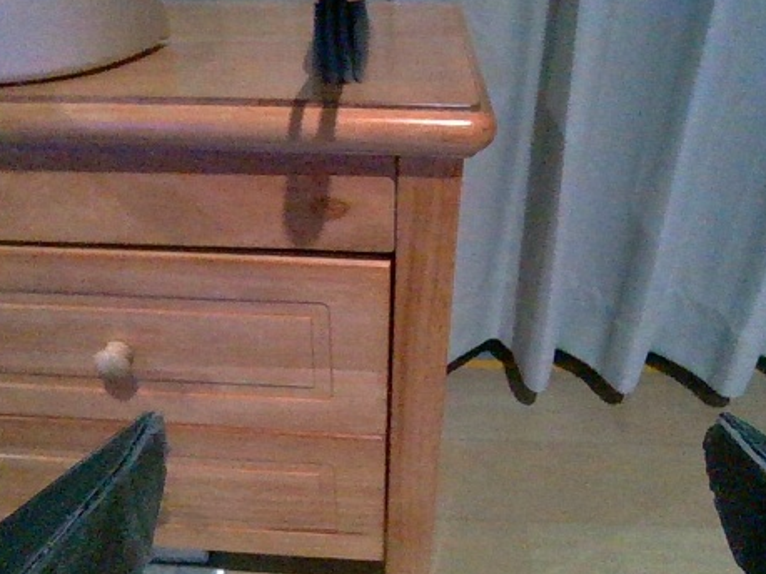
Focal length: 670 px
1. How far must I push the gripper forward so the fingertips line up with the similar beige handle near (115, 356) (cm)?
Approximately 28.5 cm
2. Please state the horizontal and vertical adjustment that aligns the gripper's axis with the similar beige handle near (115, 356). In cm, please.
Left 18.4 cm, down 19.2 cm
